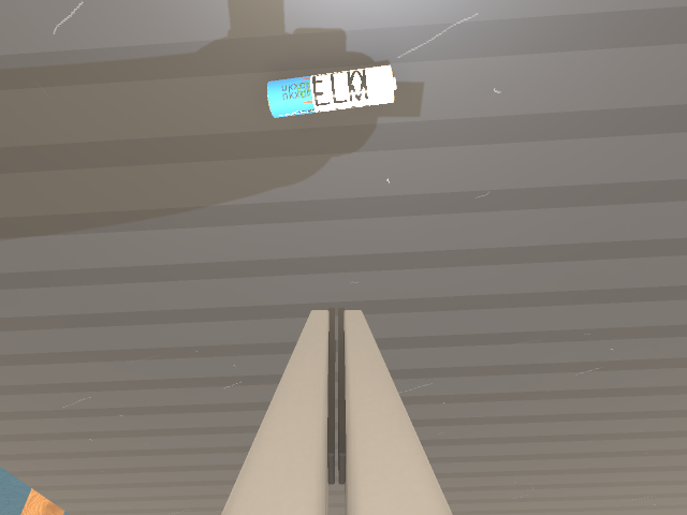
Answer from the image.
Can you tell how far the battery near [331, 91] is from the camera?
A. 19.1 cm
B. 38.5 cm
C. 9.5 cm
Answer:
A.
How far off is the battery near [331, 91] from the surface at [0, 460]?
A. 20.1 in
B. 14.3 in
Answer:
A.
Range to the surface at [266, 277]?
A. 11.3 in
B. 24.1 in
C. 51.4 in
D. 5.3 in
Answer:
A.
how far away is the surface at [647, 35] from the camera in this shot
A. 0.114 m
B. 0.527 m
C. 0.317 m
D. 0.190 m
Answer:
D.
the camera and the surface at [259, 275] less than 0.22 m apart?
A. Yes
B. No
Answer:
B.
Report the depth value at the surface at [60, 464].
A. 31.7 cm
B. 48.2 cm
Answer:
B.
